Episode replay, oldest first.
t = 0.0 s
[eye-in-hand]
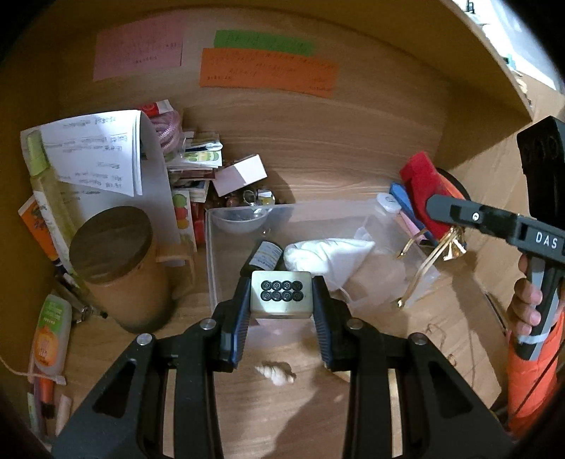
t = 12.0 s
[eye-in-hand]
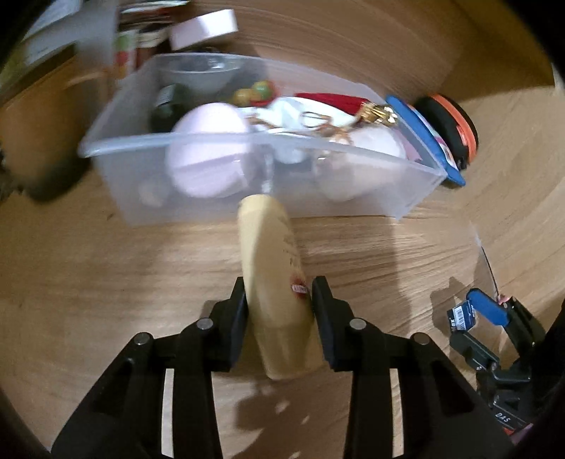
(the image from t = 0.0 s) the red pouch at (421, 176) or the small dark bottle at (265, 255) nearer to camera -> The red pouch.
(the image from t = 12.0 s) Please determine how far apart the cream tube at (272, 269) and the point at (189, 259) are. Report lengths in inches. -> Approximately 2.4 inches.
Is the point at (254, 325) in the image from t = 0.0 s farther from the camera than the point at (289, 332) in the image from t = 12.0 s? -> Yes.
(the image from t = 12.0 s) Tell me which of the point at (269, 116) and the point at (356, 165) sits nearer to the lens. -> The point at (356, 165).
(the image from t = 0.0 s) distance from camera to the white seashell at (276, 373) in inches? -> Approximately 7.2 inches.
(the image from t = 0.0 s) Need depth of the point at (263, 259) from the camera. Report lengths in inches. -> Approximately 9.9 inches.
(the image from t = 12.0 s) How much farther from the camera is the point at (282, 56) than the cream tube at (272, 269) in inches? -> Approximately 6.0 inches.
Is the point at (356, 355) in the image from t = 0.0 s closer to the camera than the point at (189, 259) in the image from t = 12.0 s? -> Yes.
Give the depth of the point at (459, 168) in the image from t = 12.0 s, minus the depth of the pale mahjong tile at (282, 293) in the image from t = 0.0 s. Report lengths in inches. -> 7.0 inches.
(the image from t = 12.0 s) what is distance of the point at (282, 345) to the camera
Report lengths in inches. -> Approximately 3.4 inches.
